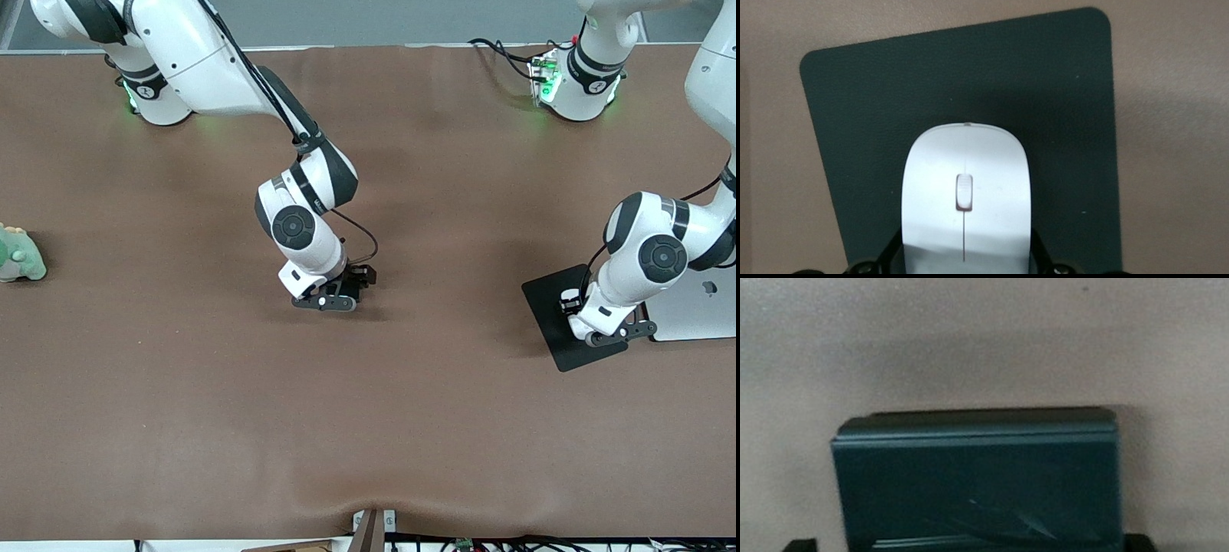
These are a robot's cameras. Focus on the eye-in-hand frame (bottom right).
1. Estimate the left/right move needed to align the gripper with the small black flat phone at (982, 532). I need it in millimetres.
right by 5 mm
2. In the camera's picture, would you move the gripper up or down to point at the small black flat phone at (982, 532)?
up
